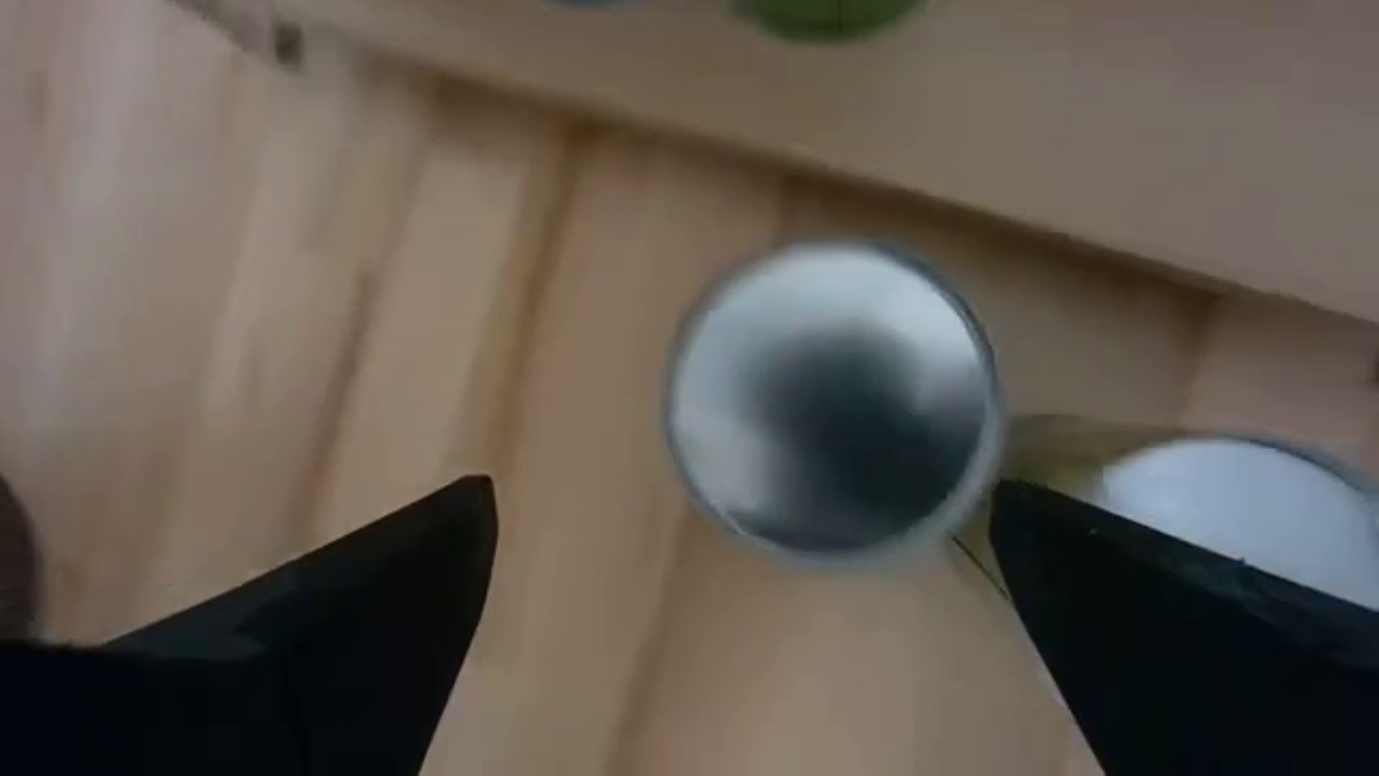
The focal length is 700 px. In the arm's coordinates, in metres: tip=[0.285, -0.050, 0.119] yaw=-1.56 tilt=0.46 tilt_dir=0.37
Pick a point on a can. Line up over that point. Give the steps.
Can: at (830, 397)
Spot straight below the gripper: (772, 501)
Error right in the picture ≈ 0.011 m
Error up in the picture ≈ 0.020 m
Picture right, in the arm's axes = (cos(yaw), sin(yaw)) = (cos(-1.56), sin(-1.56)) = (0.011, -1.000)
Picture up, in the arm's axes = (-sin(yaw), cos(yaw)) = (1.000, 0.011)
Move = error right * picture right + error up * picture up = 0.011 * (0.011, -1.000) + 0.020 * (1.000, 0.011) = (0.020, -0.011) m
New position = tip + move = (0.285, -0.050) + (0.020, -0.011) = (0.305, -0.061) m
Distance to move = sqrt(0.020^2 + (-0.011)^2) = 0.023 m
Already lined up (within 0.02 m)? 0.023 >= 0.02, so no
